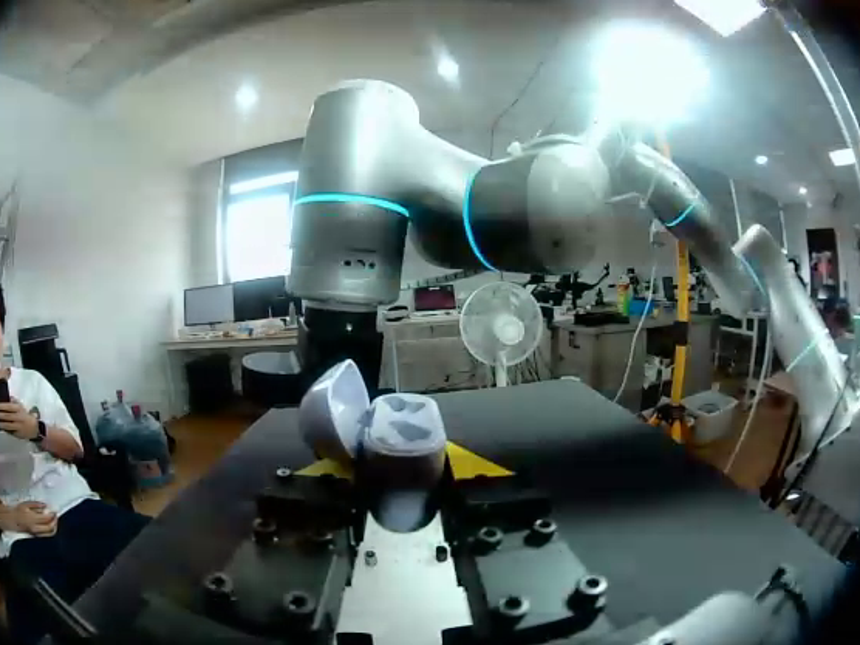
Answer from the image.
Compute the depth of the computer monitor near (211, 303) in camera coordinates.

That's 252.3 cm.

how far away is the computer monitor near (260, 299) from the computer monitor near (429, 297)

Around 140.0 cm, point to point.

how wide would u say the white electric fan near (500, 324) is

The white electric fan near (500, 324): about 32.2 cm.

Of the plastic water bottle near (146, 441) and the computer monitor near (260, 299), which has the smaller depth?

The plastic water bottle is nearer.

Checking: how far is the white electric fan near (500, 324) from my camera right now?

111.4 cm, roughly.

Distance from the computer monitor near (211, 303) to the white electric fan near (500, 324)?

Close to 248.0 cm.

